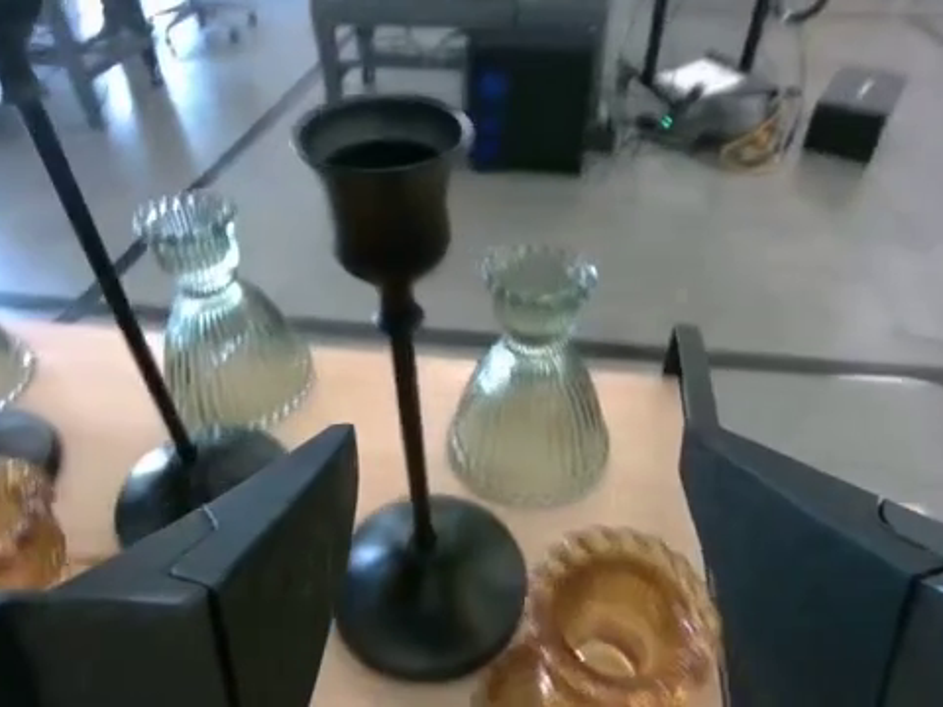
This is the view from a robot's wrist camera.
Is the black candle stick holder at 427,611 sitting left or right of the fingertips?
Answer:
left
Along the tool's pointing axis, how far past the tip is the black candle stick holder at 427,611 in inches? Leave out the unit.
Answer:
2.5
How far do you have to raise or lower the gripper, in its own frame, to point straight at the black candle stick holder at 427,611 in inches? Leave out the unit. Count up as positive.
Answer:
-3.7
